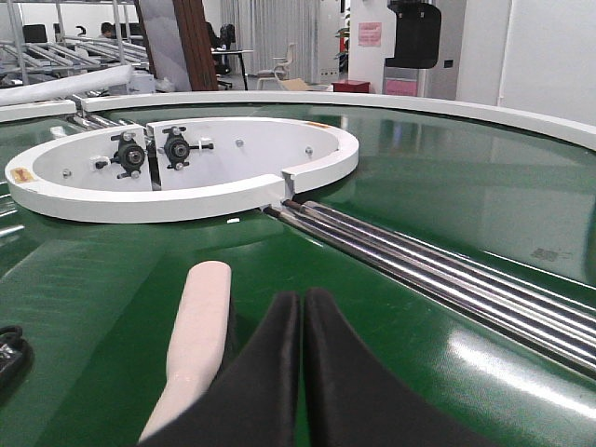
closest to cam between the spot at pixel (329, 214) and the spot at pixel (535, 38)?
the spot at pixel (329, 214)
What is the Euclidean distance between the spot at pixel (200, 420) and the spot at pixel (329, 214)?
about 23.6 inches
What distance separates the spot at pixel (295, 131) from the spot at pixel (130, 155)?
about 14.9 inches
